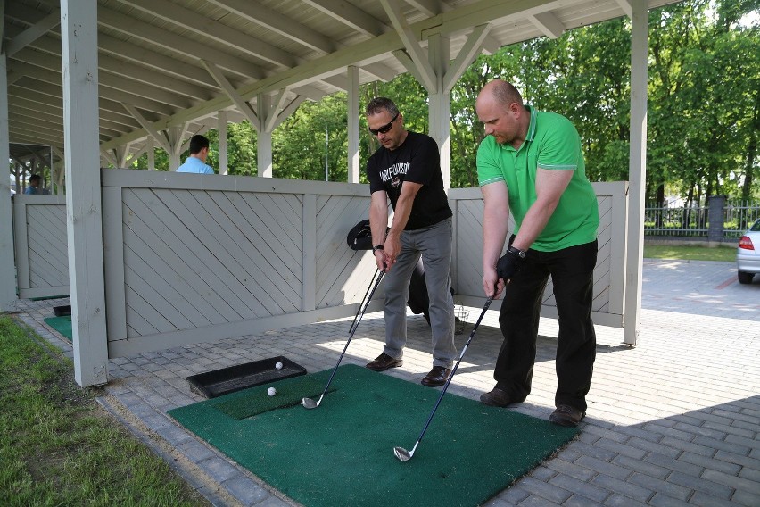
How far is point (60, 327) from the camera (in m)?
5.129
